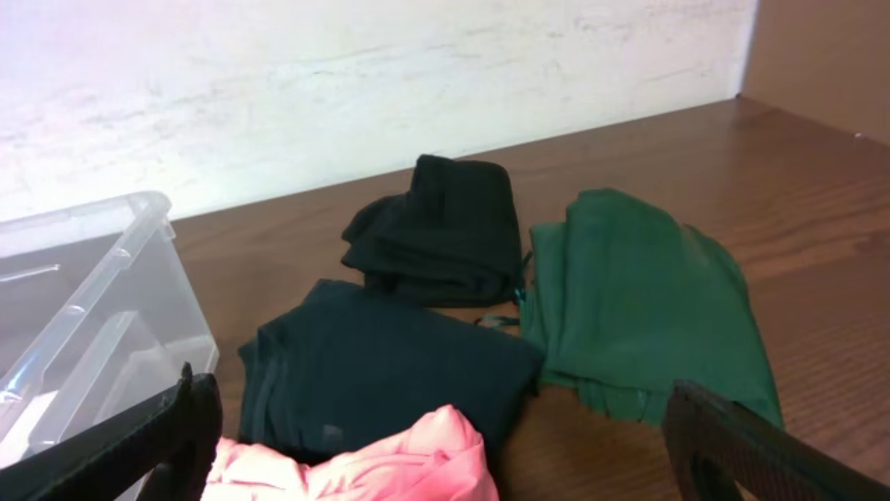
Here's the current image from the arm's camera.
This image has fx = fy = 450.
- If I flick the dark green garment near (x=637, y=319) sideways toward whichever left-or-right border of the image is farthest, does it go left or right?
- Left.
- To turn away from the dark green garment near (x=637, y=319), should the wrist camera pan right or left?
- Left.
